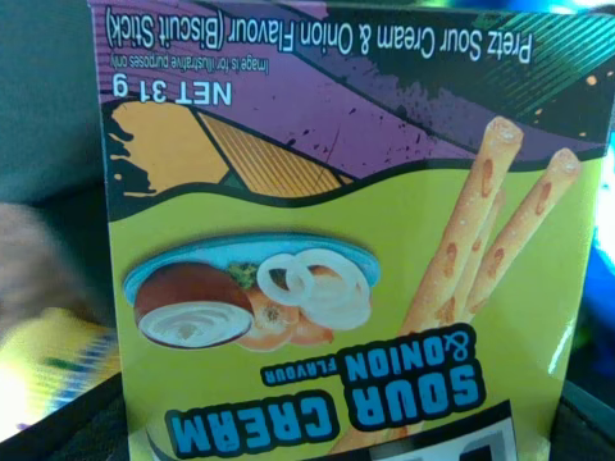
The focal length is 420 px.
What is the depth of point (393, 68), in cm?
6.2
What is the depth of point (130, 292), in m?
0.065
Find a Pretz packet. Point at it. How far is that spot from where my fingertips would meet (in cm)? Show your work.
Where the fingertips would meet: at (331, 378), depth ≈ 9.5 cm
Pretz packet: at (355, 146), depth ≈ 6.3 cm
Ahead = object depth - fingertip depth = 6.3 - 9.5 = -3.2 cm
Right of the fingertips ≈ 0.4 cm
Down from the fingertips ≈ -4.7 cm
Total distance = sqrt(ahead^2 + right^2 + down^2) = sqrt((-3.2)^2 + 0.4^2 + (-4.7)^2) = 5.7 cm
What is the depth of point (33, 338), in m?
0.151
